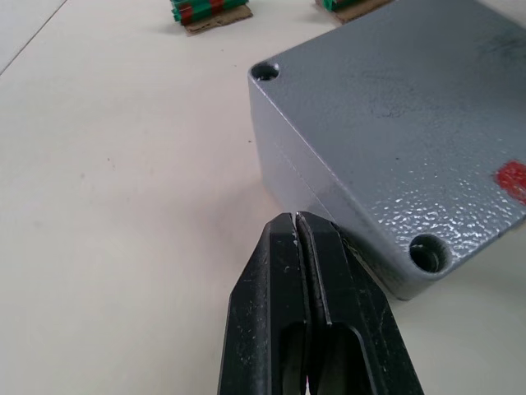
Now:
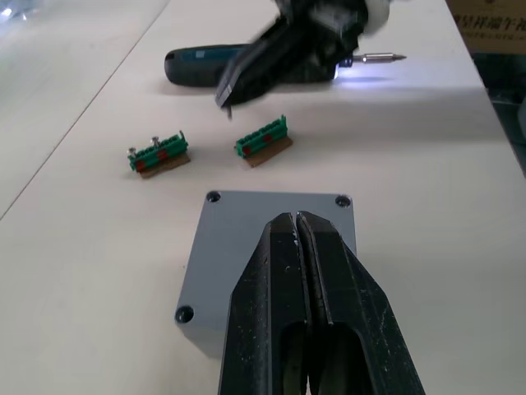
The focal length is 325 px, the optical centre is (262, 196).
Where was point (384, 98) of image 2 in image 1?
out of view
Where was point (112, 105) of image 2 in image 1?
out of view
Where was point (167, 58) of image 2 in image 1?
out of view
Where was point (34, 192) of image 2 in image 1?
[44, 48]
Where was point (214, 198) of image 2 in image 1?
moved
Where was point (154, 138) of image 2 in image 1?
out of view
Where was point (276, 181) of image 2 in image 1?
hidden
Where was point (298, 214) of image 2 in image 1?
on the gripper
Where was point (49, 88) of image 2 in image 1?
out of view
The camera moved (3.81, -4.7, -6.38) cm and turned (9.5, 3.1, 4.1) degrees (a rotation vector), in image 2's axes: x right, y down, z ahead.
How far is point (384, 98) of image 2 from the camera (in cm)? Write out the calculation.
In image 1: out of view, so can't triangulate
Estimated depth ≈ 31.4 cm
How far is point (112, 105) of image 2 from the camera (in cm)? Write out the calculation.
In image 1: out of view, so can't triangulate
Estimated depth ≈ 34.0 cm
